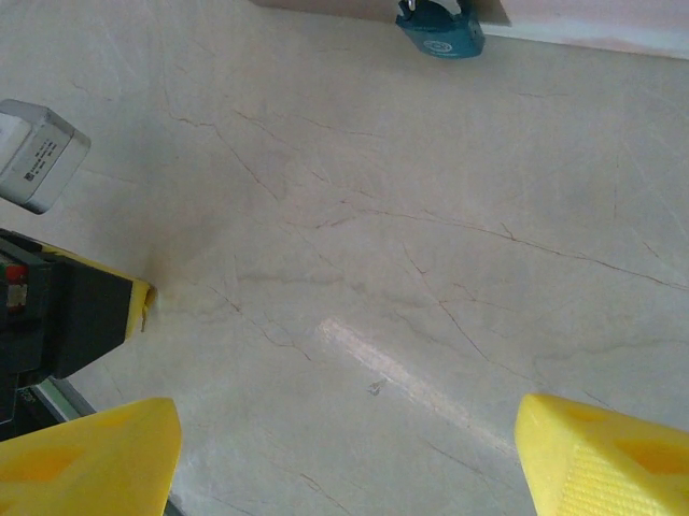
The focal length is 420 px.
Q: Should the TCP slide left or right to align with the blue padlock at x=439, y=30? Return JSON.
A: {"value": "right"}
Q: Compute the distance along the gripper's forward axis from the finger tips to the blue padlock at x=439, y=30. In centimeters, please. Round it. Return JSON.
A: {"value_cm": 8}
